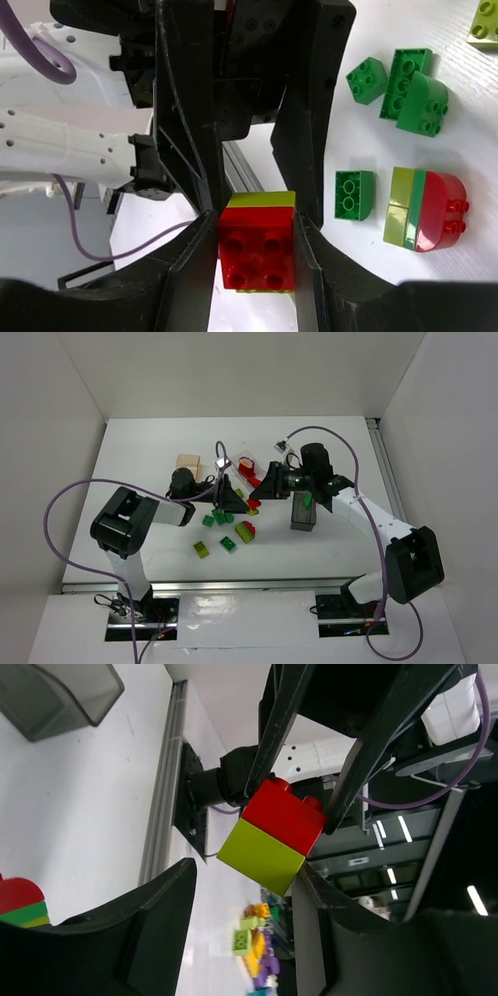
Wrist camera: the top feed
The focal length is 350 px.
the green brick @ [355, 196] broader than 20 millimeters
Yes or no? Yes
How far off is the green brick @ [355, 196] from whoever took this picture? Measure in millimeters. 337 millimeters
